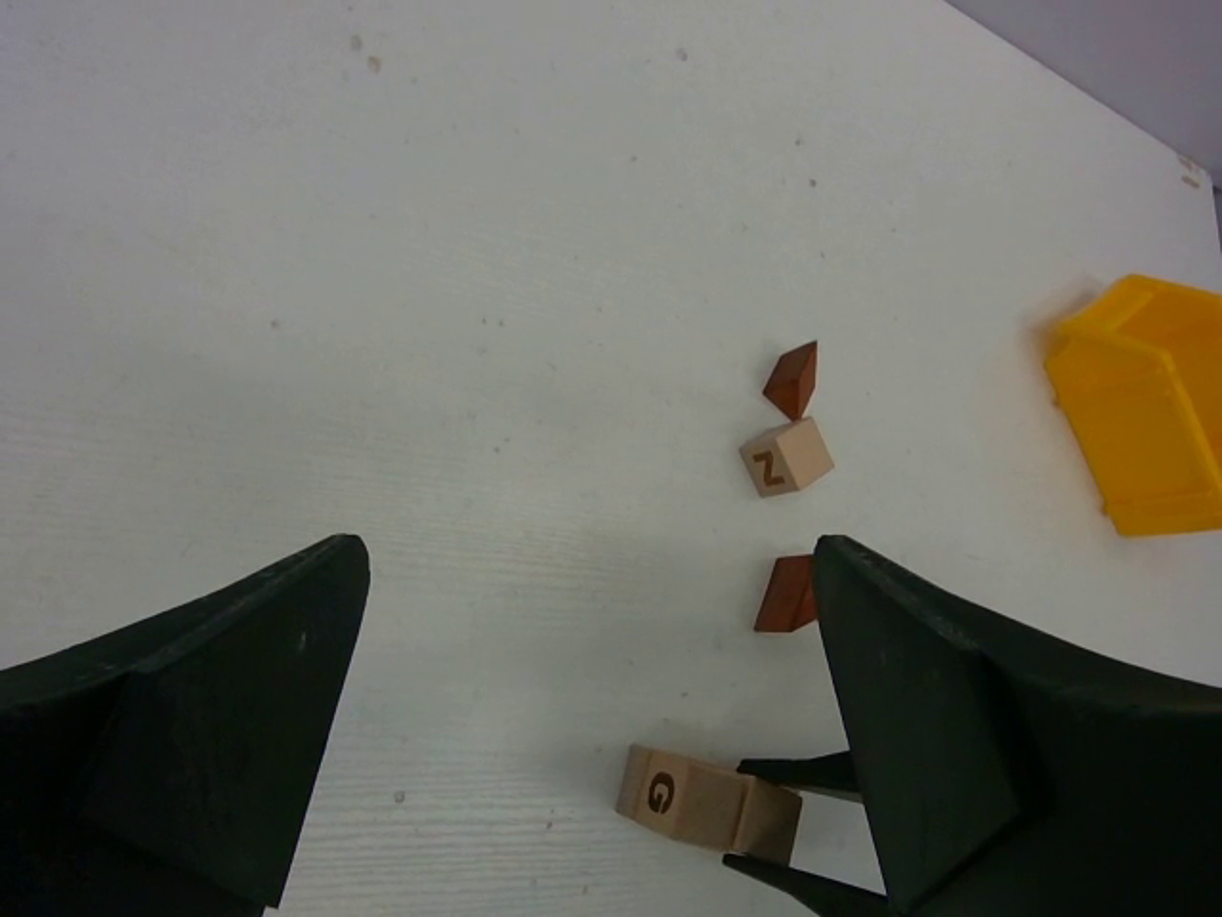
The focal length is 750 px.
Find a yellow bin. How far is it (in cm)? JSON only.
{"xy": [1146, 409], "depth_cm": 51.1}
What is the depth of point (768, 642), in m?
0.384
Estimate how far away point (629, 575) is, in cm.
35.0
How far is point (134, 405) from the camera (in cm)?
26.8
